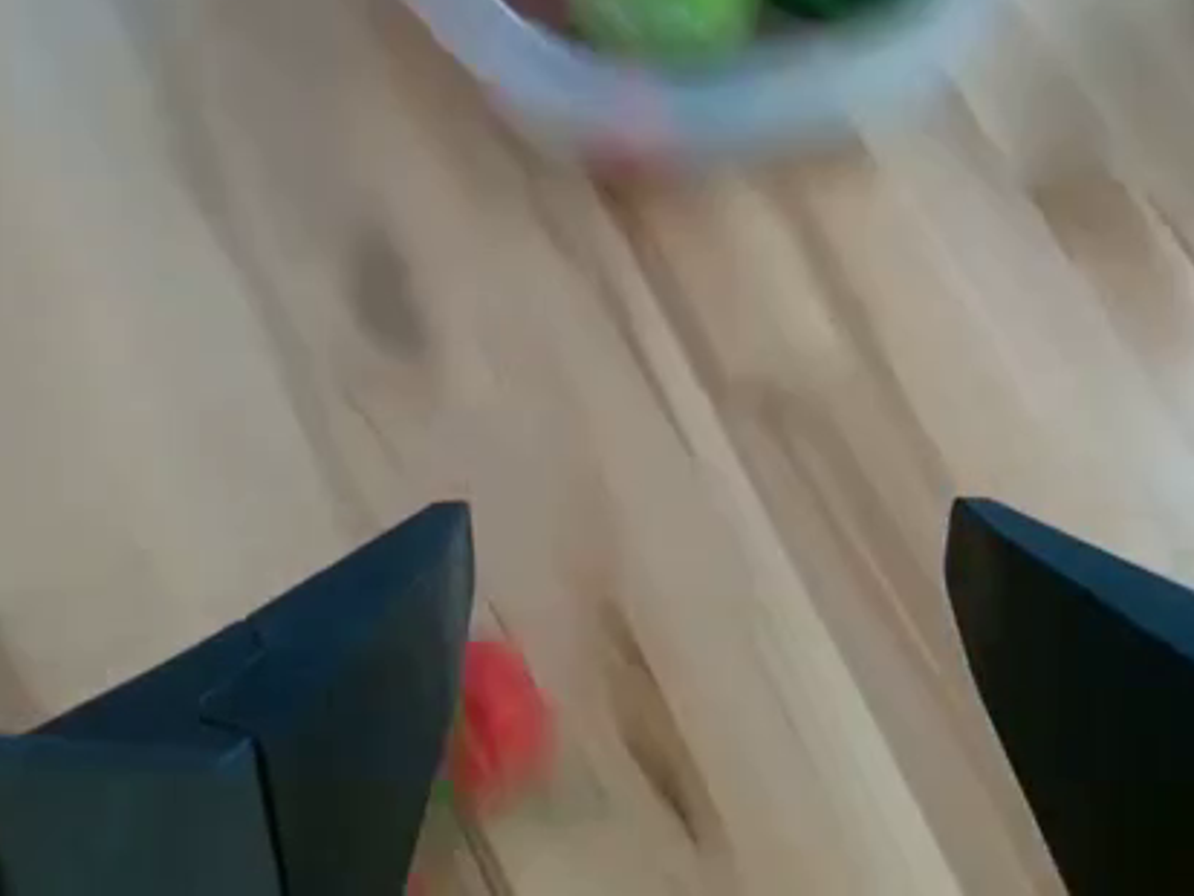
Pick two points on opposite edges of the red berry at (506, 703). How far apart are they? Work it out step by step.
True size: about 3.2 cm
Edges: (495, 798), (513, 646)
Size in pixels = sqrt((513 - 495)^2 + (798 - 646)^2) = 153 px
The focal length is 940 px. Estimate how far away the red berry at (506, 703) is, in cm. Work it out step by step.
Distance = focal length * true size / size in pixels = 940 * 3.2 / 153 = 19.7 cm
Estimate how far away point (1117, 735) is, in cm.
7.5
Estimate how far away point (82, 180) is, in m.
0.230
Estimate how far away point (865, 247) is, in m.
0.274
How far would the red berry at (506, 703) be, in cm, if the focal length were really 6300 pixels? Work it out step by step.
Distance = focal length * true size / size in pixels = 6300 * 3.2 / 153 = 131.8 cm
